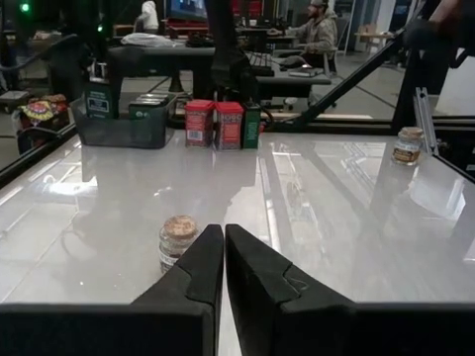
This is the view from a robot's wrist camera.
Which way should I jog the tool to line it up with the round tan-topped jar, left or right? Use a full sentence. With respect to the fingers, the round tan-topped jar is located on the left.
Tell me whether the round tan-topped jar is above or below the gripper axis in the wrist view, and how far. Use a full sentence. The up/down move of the end effector in its own frame that lines it up with the round tan-topped jar is 8.8 centimeters down.
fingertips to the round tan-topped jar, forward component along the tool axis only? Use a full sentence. The gripper's remaining advance to be level with the round tan-topped jar is 14.8 centimeters.
